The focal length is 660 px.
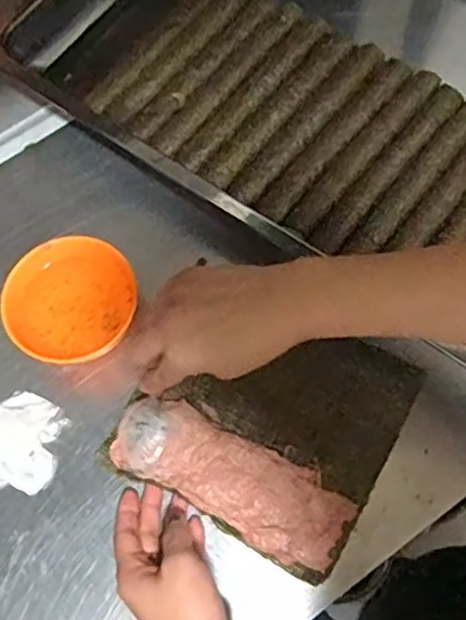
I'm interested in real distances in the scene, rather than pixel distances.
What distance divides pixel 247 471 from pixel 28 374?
19.8 cm

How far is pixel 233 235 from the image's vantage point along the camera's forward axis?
0.57 meters

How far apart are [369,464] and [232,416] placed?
0.371 ft

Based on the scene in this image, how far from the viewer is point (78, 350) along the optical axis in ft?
1.77

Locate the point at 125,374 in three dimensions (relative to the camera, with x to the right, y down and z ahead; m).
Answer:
(-0.088, 0.054, 0.544)

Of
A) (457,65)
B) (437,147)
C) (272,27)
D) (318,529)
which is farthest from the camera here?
(457,65)

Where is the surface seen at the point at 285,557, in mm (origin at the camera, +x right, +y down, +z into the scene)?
(38, 180, 469)

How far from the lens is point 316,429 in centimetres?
51.7

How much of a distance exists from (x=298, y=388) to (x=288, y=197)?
16.3cm

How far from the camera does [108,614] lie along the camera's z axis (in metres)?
0.47

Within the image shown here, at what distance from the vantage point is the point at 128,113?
1.973ft

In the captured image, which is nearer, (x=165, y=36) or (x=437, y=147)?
(x=437, y=147)

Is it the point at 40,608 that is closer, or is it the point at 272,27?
the point at 40,608

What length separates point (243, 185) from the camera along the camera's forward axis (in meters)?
0.58

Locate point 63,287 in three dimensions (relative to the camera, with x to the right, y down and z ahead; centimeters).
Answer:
(-13.5, -1.7, 53.4)

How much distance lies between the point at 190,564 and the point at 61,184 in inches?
14.74

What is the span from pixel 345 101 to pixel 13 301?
1.094 ft

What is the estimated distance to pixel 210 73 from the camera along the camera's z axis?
623 mm

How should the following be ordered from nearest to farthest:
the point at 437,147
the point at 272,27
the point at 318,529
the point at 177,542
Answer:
the point at 177,542 → the point at 318,529 → the point at 437,147 → the point at 272,27

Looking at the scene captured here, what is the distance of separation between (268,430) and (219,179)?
0.22 m

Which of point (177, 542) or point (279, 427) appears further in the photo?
point (279, 427)

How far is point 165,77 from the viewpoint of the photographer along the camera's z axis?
622 mm

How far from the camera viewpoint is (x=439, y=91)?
0.59 m
